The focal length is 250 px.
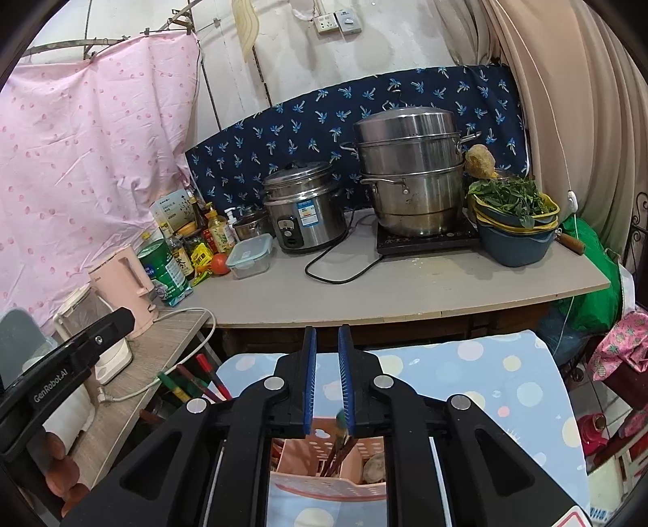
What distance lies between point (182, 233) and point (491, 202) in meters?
1.100

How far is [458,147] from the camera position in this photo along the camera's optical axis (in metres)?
0.488

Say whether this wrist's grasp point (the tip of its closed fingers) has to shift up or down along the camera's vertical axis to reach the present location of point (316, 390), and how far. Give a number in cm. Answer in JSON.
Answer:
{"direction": "down", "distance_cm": 17.0}

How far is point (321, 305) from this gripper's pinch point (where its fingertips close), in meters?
0.432

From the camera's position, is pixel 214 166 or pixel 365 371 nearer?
pixel 365 371

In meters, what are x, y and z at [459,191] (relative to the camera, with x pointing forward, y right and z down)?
(0.562, 0.348, -0.209)

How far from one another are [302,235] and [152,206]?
27.91 inches

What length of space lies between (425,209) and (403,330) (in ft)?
0.965

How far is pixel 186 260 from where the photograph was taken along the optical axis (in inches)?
34.48

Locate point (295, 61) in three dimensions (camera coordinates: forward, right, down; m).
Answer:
(0.774, -0.126, -0.891)

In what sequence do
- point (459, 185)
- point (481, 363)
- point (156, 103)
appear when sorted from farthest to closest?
1. point (156, 103)
2. point (459, 185)
3. point (481, 363)

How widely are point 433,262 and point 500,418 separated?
1.367 feet

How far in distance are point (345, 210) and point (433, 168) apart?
0.553m

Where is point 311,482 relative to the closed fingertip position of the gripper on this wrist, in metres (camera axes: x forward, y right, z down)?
(0.042, -0.014, 0.158)

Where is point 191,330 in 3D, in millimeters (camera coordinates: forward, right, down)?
(549, -334, 144)

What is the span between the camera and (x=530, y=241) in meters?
0.410

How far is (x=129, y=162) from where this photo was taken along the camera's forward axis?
2.301ft

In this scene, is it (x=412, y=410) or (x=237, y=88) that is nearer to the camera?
(x=412, y=410)

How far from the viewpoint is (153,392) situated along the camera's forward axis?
39.6 centimetres

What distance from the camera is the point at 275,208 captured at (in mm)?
745

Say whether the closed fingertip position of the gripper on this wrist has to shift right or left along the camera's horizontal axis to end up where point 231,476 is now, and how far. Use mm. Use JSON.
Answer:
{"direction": "left", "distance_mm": 23}

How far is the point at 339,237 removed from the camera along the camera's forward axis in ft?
2.679

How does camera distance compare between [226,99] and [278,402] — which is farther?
[226,99]

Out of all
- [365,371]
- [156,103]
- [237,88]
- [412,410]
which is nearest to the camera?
[412,410]

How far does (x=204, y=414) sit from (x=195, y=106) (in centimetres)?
137.3

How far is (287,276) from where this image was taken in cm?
71.8

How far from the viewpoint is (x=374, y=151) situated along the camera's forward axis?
0.550 m
